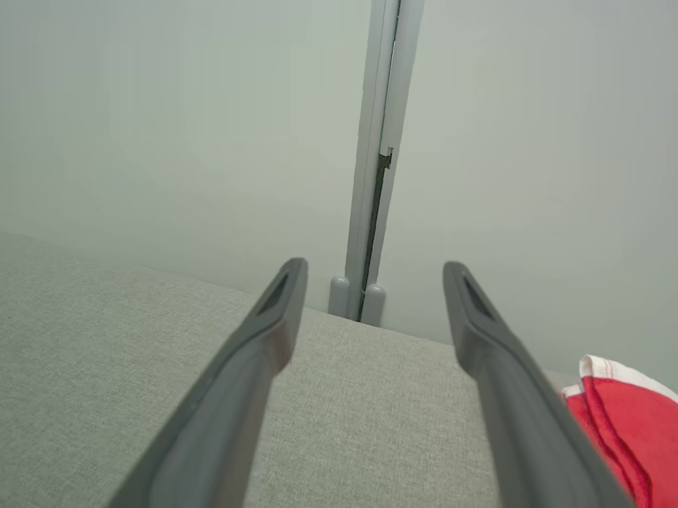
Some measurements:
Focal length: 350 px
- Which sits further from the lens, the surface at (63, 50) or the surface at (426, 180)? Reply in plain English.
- The surface at (63, 50), I'd say.
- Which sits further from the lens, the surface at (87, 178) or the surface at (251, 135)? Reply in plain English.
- The surface at (87, 178), I'd say.
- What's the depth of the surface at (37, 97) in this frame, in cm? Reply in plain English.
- Roughly 73.4 centimetres from the viewpoint.
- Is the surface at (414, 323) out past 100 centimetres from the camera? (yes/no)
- No.
